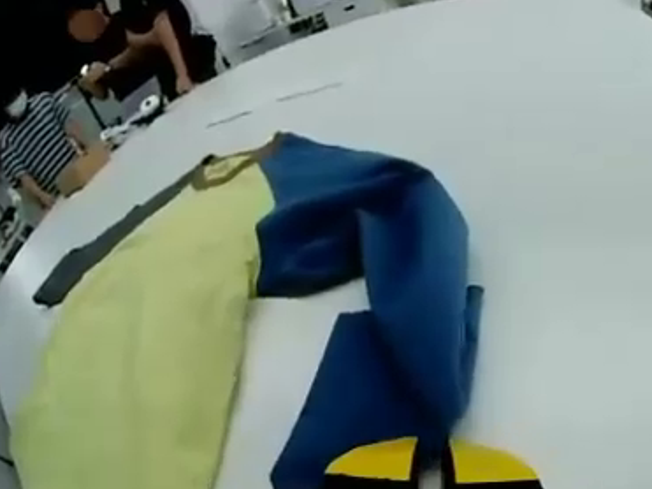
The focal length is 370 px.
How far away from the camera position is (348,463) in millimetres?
87

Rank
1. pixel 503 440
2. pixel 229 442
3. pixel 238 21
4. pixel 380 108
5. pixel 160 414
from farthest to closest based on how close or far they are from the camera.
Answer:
pixel 238 21 → pixel 380 108 → pixel 160 414 → pixel 229 442 → pixel 503 440

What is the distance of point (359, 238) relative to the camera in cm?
19.3

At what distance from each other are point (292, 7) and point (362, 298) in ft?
8.904

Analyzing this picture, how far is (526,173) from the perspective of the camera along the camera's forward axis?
197mm

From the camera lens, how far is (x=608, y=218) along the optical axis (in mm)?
147

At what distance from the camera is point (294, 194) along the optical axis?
0.278 meters

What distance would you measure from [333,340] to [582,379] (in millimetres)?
109

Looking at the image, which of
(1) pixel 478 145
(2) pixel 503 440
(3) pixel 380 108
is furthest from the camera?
(3) pixel 380 108

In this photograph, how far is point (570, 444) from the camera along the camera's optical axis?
3.68 inches

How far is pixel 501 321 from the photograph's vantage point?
0.141 meters

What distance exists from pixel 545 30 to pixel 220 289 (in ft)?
1.569

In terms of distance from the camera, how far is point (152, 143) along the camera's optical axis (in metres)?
0.836

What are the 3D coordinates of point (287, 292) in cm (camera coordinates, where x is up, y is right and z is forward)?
(-2.7, -2.3, 21.3)

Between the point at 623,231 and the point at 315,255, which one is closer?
the point at 623,231

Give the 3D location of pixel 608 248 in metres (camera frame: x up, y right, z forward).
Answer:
(-0.001, 0.130, 0.136)

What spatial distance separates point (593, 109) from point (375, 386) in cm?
25.1

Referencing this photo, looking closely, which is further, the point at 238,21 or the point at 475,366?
the point at 238,21

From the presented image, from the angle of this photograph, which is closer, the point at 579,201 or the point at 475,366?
the point at 475,366

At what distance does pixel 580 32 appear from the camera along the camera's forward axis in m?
0.328

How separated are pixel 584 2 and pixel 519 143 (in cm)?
49.9

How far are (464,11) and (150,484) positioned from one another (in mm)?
778

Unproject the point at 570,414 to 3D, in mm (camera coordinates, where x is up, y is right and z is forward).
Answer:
(-61, 83, 101)
